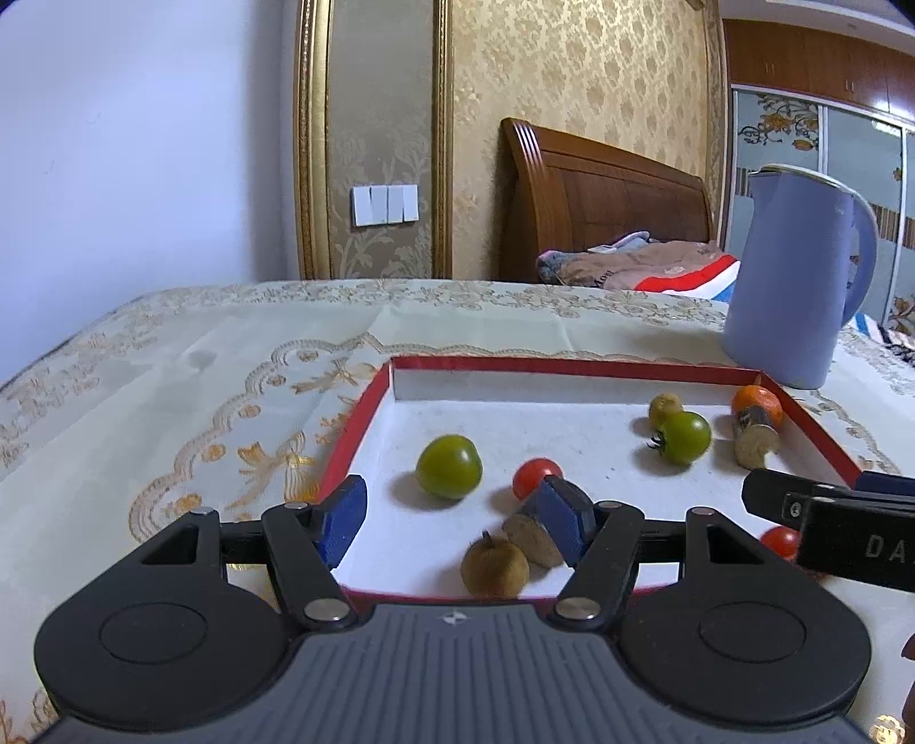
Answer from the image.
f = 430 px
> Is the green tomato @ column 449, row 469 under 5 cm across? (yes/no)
yes
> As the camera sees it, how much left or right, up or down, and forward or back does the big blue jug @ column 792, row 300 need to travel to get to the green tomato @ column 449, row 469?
36.0 cm to the left / 12.9 cm down / 12.3 cm back
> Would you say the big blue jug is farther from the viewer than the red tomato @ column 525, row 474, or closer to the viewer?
farther
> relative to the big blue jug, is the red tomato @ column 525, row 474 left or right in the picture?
left
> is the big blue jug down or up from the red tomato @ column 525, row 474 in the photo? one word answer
up
